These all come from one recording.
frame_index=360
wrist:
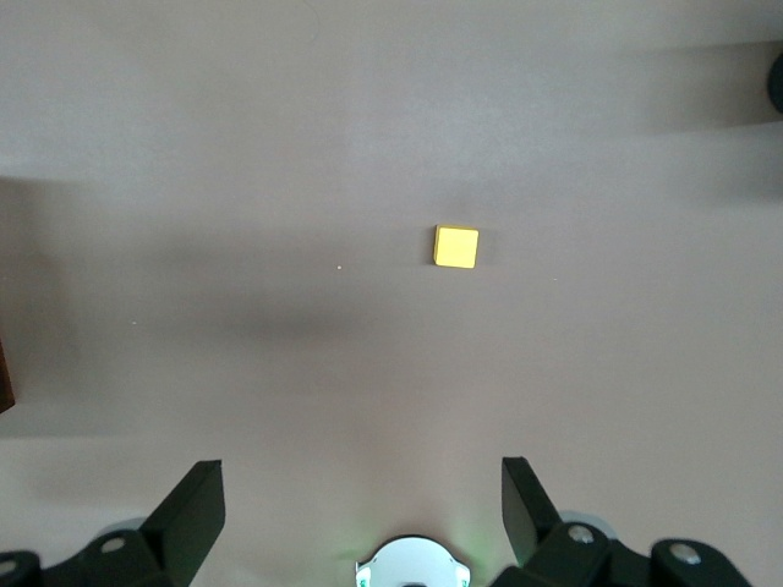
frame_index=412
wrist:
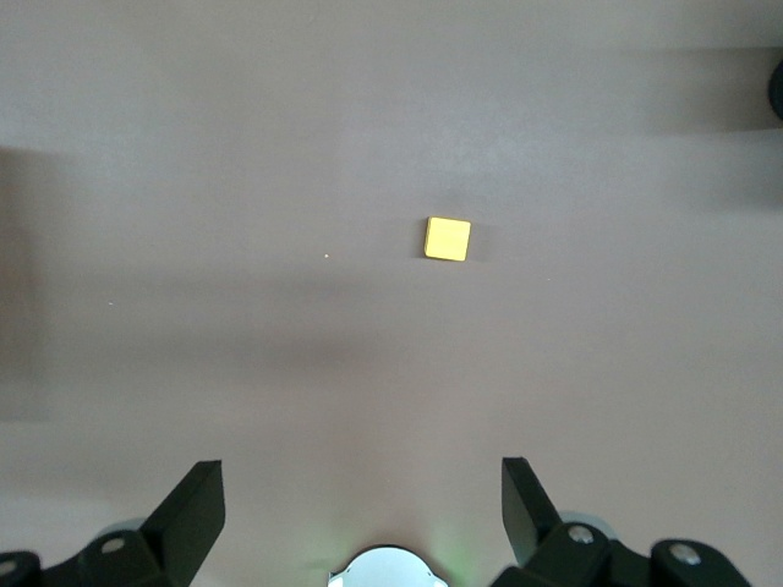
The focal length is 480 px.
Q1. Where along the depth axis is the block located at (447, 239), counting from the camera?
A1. Approx. 59.3 centimetres.

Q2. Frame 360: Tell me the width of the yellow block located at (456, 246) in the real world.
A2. Approx. 5.7 centimetres.

